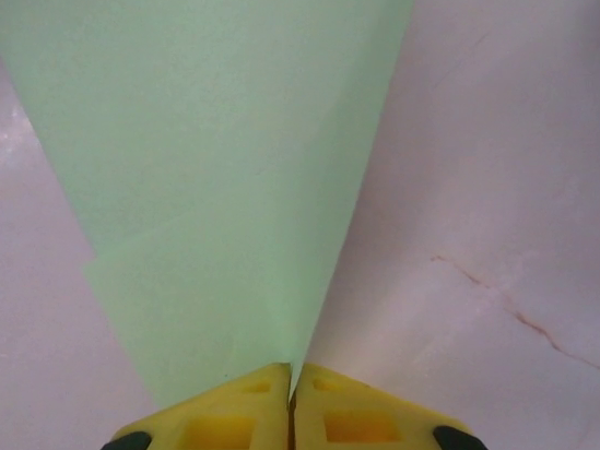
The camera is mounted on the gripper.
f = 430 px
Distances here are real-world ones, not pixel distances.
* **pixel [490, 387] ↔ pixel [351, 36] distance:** 3 in.
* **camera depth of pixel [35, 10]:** 4 in.
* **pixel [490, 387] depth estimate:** 4 in.
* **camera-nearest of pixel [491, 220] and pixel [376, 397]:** Pixel [376, 397].
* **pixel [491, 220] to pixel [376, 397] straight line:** 2 in.
